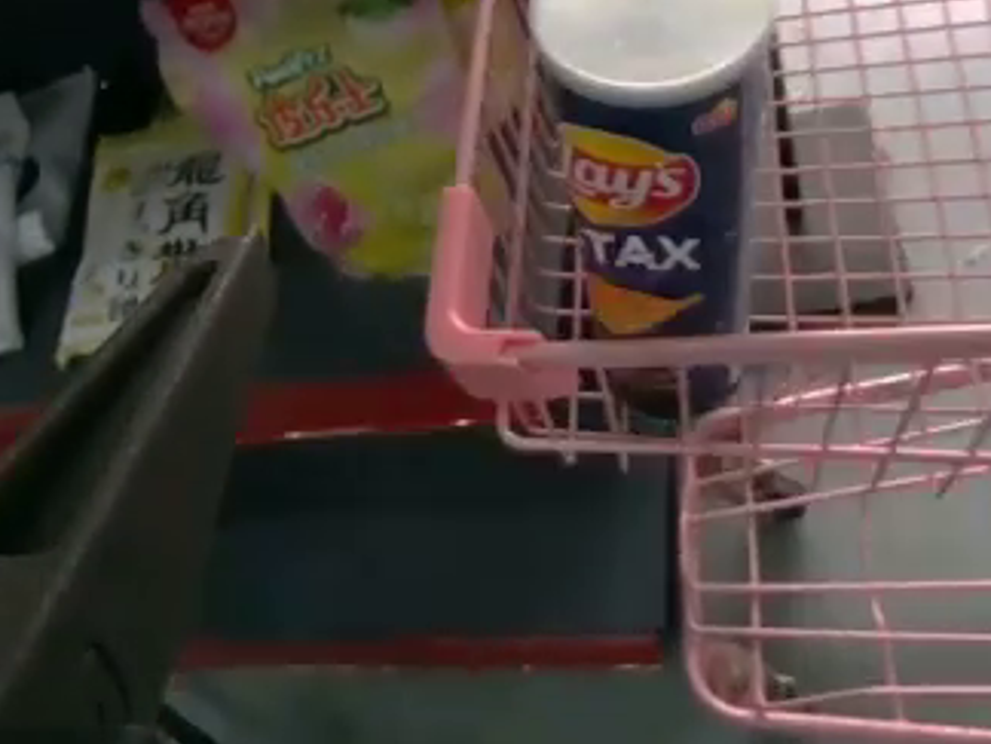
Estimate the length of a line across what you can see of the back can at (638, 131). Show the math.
Physical span ≈ 5.8 cm
Edges: (561, 131), (760, 131)
Apparent span = 760 - 561 = 199 px
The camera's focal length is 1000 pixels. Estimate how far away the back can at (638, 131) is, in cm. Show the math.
Depth = focal length × physical span / apparent span = 1000 × 5.8 / 199 = 29.1 cm
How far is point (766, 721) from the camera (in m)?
0.81
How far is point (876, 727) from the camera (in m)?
0.79
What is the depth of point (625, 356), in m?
0.32
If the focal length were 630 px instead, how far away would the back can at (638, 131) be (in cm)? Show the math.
Depth = focal length × physical span / apparent span = 630 × 5.8 / 199 = 18.4 cm
